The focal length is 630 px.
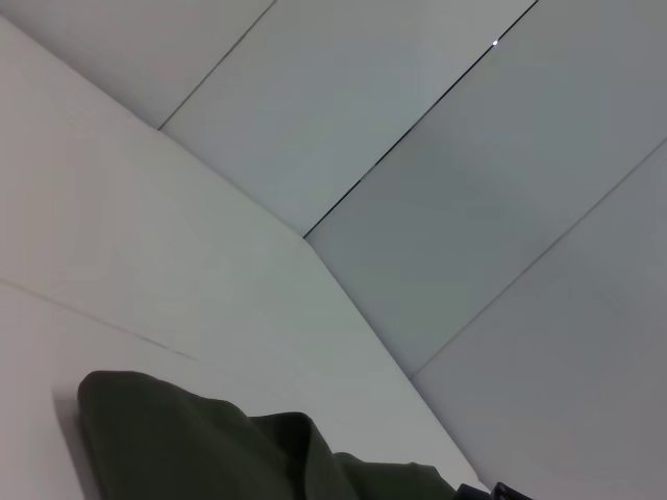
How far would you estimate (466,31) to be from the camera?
108.5cm

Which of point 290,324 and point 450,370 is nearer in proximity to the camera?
point 290,324

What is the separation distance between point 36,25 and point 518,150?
72.4 cm

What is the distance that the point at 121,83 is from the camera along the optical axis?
2.914 ft

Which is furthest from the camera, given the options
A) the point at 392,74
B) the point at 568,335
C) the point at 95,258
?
the point at 392,74

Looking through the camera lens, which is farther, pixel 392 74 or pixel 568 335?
pixel 392 74

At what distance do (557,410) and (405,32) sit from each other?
0.625 meters

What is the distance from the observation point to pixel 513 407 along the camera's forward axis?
0.892 m

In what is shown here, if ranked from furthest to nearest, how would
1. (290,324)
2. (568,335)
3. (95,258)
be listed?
1. (568,335)
2. (290,324)
3. (95,258)

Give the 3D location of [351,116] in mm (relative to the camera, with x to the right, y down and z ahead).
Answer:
(44, -238, 1094)

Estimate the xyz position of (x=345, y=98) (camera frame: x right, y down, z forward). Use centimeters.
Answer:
(3.2, -26.2, 106.7)

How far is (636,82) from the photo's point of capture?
965 mm

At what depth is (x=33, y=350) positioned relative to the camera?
0.333 metres

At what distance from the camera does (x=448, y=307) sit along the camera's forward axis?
100.8 cm

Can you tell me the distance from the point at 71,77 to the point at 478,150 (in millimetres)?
642

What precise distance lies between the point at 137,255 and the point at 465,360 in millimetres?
582

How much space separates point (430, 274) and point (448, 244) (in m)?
0.058

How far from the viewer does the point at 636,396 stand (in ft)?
2.666

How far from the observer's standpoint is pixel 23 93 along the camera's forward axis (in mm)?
629

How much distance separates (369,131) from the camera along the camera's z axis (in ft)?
3.708

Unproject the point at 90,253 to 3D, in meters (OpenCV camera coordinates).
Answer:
(-0.174, 0.000, 0.472)

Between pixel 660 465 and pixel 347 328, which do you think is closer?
pixel 660 465

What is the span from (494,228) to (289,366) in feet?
1.715
